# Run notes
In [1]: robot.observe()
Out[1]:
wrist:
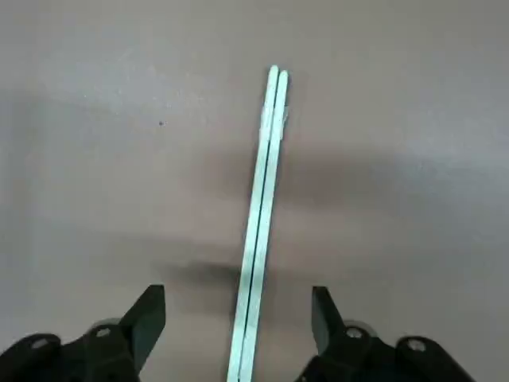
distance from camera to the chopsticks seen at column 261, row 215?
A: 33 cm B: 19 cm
B: 19 cm
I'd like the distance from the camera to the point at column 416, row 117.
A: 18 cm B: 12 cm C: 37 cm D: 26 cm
A: 18 cm
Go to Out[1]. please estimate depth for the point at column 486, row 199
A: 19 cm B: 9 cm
A: 19 cm
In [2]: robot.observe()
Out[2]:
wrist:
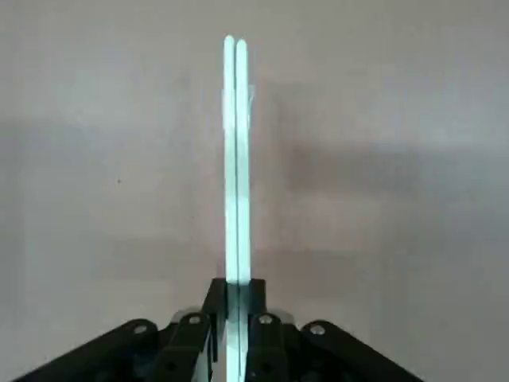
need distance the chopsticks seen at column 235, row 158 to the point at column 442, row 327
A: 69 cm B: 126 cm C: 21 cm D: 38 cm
C: 21 cm
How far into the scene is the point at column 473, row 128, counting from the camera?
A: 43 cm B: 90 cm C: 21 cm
C: 21 cm
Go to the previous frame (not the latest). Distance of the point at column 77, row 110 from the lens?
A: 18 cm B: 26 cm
A: 18 cm
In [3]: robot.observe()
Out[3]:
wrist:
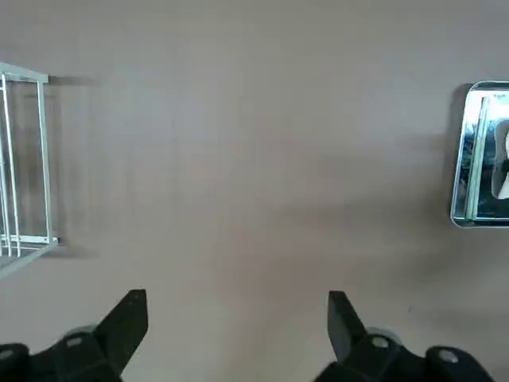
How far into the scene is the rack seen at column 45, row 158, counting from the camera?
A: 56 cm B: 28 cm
A: 56 cm
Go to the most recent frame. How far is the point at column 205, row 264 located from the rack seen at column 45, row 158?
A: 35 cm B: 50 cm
A: 35 cm
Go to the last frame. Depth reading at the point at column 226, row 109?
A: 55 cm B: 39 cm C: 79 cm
A: 55 cm
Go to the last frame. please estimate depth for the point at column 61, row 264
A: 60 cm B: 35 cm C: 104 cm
A: 60 cm
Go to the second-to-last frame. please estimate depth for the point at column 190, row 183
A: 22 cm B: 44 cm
A: 22 cm
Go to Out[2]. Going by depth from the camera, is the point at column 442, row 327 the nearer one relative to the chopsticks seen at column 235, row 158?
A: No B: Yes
A: No
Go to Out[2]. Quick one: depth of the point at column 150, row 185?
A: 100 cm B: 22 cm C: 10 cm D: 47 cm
B: 22 cm
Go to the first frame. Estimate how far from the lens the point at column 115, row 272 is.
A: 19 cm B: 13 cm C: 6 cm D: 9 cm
A: 19 cm
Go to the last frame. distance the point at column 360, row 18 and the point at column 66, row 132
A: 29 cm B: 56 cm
B: 56 cm
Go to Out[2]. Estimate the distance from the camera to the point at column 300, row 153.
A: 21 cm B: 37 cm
A: 21 cm
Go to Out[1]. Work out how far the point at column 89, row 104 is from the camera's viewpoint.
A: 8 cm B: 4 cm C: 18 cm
C: 18 cm
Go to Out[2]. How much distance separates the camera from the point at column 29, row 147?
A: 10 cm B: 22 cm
B: 22 cm
